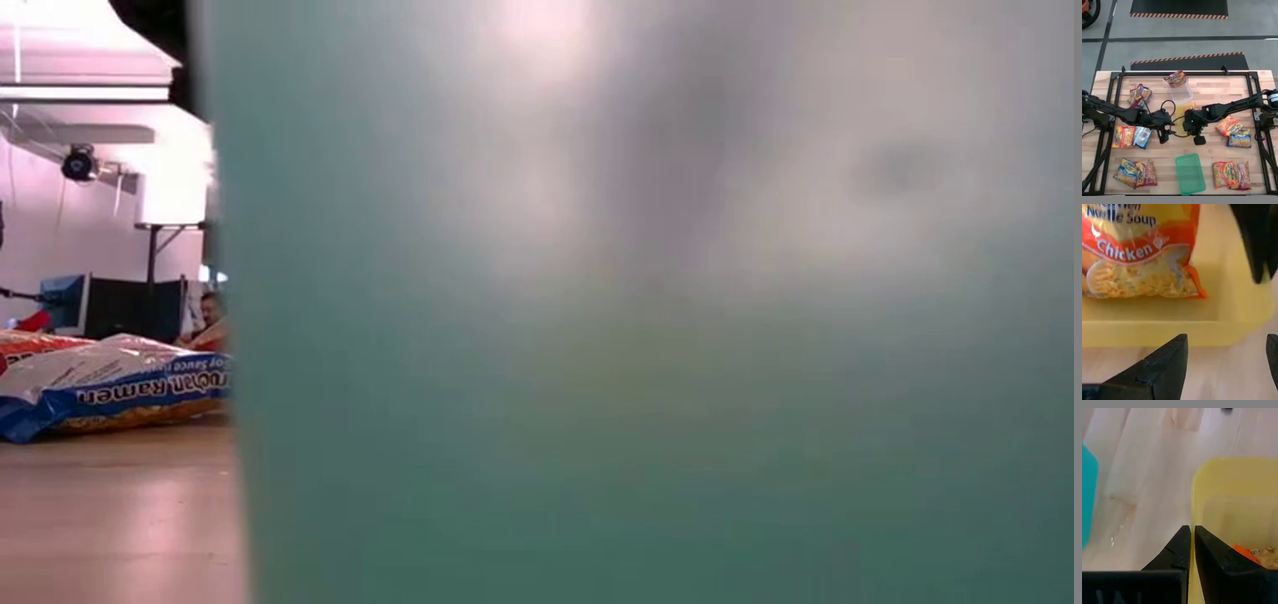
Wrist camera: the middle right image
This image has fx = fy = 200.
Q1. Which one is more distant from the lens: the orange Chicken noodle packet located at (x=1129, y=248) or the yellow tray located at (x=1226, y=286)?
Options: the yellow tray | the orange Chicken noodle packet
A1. the yellow tray

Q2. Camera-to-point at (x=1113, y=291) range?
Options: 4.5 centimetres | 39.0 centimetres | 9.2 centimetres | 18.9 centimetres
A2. 18.9 centimetres

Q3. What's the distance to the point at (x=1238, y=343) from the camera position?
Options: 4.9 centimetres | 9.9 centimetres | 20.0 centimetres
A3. 20.0 centimetres

